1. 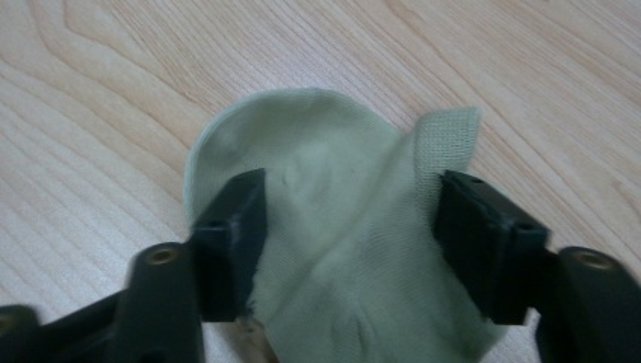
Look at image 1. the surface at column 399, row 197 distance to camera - 9.2 cm
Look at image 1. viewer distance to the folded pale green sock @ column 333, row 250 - 8.9 cm
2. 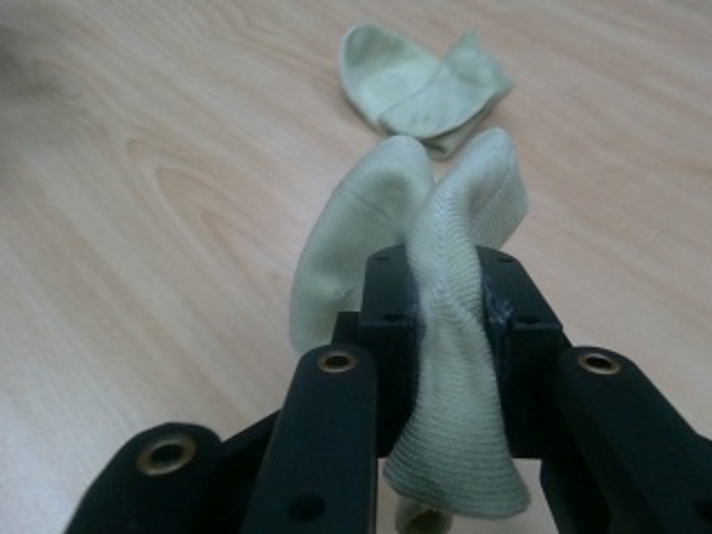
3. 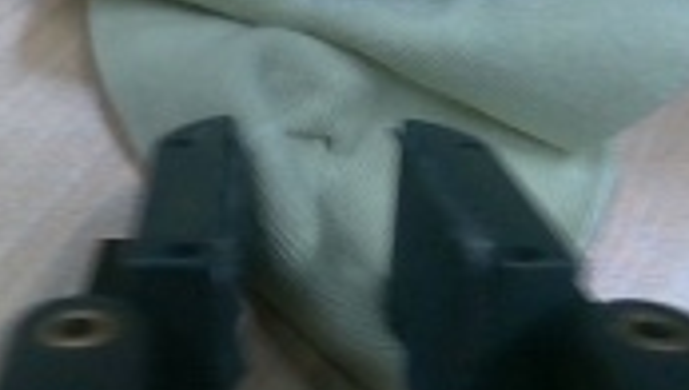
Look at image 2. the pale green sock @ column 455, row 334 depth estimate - 8.3 cm
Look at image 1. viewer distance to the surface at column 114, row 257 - 10.2 cm
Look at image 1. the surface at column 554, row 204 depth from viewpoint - 12.0 cm
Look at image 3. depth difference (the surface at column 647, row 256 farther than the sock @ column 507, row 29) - 2.8 cm
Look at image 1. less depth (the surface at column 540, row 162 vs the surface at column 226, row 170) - The surface at column 226, row 170
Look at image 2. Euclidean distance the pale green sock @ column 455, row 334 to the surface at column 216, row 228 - 16.8 cm
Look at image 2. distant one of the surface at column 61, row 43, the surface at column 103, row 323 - The surface at column 61, row 43
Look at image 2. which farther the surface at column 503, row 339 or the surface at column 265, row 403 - The surface at column 265, row 403
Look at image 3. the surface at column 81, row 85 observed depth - 11.7 cm
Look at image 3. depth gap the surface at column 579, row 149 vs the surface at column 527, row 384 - 3.1 cm
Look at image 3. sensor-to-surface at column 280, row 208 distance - 9.4 cm
